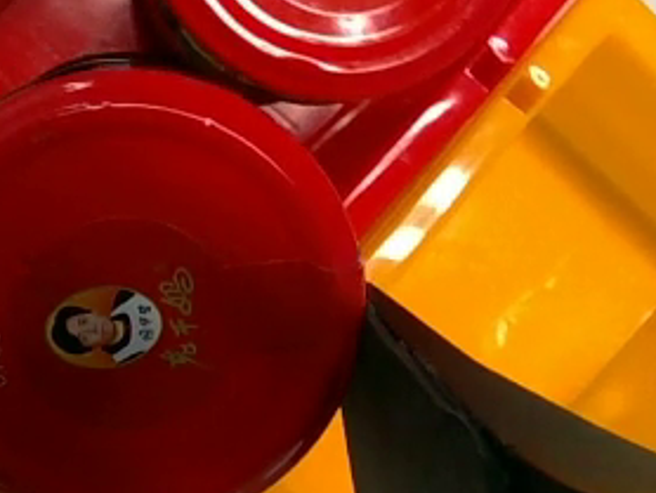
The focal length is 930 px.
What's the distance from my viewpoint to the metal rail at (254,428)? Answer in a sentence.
I don't see a metal rail.

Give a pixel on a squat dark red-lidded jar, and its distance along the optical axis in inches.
(116,298), 5 inches

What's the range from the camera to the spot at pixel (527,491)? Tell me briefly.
Looks like 3 inches.

